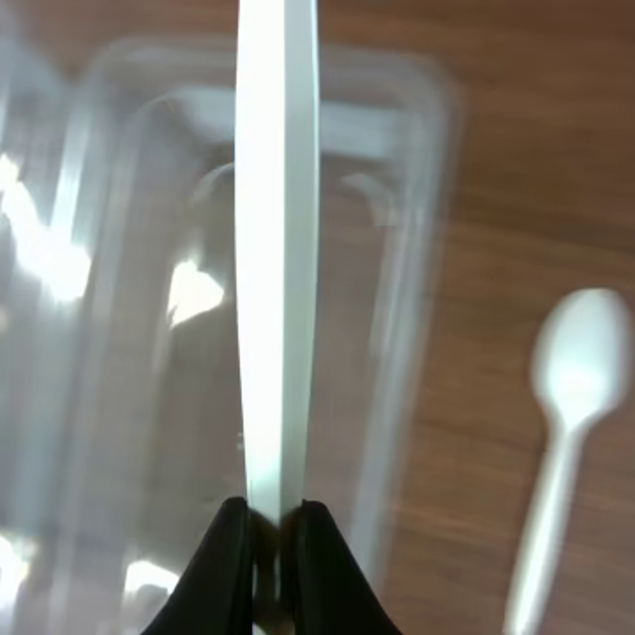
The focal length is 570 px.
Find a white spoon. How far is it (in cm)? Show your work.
Pixel: (582, 353)
Opposite edges: (551, 585), (593, 290)
Span in the image = sqrt((593 - 551)^2 + (585 - 290)^2) = 298 px
Actual span ≈ 14.1 cm
Depth = focal length * actual span / span in the image = 570 * 14.1 / 298 = 27.0 cm
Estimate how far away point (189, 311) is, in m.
0.30
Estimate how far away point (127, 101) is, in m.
0.22
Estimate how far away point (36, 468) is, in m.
0.32
